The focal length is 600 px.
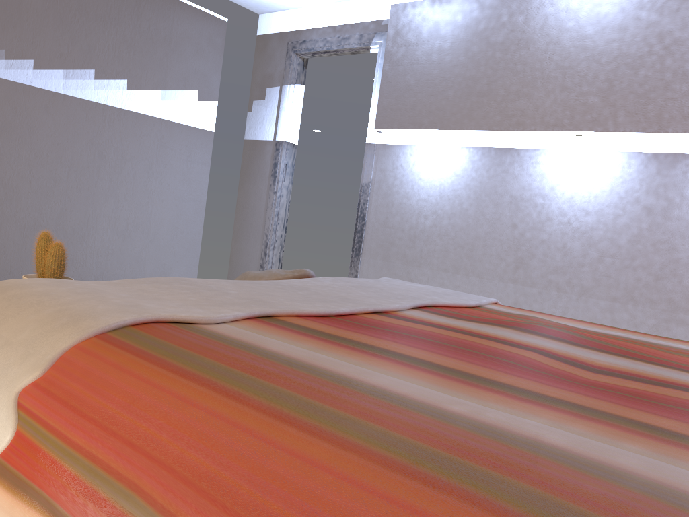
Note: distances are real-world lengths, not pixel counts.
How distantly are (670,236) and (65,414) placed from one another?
312cm

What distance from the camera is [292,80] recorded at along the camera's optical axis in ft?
16.0

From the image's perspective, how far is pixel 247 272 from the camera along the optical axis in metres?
2.25

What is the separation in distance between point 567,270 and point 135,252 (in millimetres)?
3062

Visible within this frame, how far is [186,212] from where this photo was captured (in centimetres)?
482

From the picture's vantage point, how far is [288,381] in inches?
34.3

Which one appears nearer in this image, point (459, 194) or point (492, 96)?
point (492, 96)

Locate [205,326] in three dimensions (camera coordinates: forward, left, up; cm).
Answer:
(117, 27, -13)

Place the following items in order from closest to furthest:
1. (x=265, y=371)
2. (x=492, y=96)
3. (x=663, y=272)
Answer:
1. (x=265, y=371)
2. (x=663, y=272)
3. (x=492, y=96)

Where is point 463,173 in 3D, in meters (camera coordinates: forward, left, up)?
(3.89, -0.77, 0.55)

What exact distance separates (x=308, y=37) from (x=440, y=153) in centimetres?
161

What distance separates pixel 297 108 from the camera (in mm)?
4941

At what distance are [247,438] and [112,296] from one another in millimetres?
669

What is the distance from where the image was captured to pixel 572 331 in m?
1.66

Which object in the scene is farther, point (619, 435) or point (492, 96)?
point (492, 96)

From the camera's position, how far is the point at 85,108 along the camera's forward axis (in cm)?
405

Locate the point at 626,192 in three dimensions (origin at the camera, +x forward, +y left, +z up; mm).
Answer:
(3276, -1546, 364)

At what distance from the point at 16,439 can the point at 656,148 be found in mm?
3261

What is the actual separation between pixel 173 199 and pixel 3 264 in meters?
1.33

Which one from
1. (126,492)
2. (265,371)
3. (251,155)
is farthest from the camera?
(251,155)

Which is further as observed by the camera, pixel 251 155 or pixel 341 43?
pixel 251 155

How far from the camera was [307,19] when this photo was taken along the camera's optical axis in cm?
478

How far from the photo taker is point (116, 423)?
2.72ft
